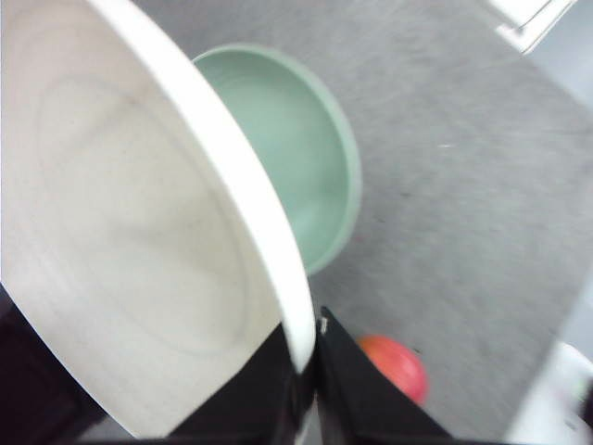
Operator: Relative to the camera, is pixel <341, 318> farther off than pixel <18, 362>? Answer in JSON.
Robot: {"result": true}
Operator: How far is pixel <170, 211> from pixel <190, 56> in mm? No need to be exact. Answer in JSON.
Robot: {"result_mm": 435}
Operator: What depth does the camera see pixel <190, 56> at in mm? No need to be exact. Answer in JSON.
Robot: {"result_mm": 512}
